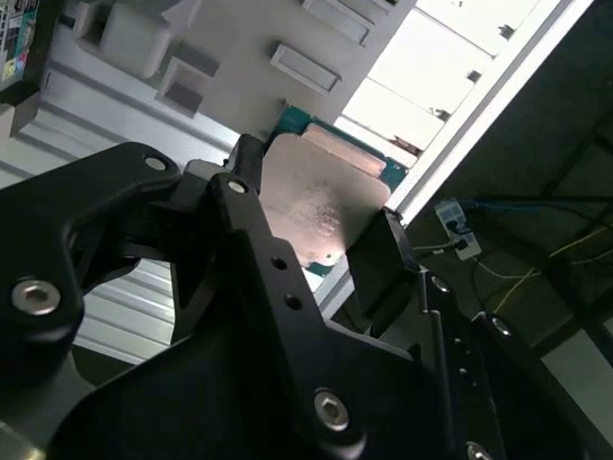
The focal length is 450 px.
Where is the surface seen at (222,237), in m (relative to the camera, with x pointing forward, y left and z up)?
(0.091, 0.017, -0.001)

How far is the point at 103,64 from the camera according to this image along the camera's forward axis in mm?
356

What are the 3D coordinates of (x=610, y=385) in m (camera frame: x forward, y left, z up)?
(1.564, -1.026, -0.523)

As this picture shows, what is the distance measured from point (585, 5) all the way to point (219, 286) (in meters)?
0.391

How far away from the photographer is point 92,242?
8.6 cm

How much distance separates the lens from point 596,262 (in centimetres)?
154.5

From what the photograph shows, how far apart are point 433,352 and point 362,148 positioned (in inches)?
2.71

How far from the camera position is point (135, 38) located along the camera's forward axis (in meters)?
0.212

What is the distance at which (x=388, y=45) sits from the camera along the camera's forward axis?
0.356 meters

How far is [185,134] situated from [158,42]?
0.602 ft

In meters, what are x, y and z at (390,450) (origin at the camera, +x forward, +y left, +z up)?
(0.071, -0.013, -0.034)

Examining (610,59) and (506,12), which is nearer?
(506,12)

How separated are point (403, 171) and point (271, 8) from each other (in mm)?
249

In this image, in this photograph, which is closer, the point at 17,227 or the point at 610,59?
the point at 17,227

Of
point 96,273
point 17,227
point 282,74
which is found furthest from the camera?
point 282,74

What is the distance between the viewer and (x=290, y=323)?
2.87 inches

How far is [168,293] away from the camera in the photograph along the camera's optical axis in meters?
0.505

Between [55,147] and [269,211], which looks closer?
[269,211]

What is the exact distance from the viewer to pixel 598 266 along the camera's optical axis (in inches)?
61.28

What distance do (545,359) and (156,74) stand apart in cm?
190.2

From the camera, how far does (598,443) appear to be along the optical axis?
0.299 feet

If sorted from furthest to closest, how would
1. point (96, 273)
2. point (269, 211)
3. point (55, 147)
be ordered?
point (55, 147) > point (269, 211) > point (96, 273)

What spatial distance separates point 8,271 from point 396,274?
9.6cm
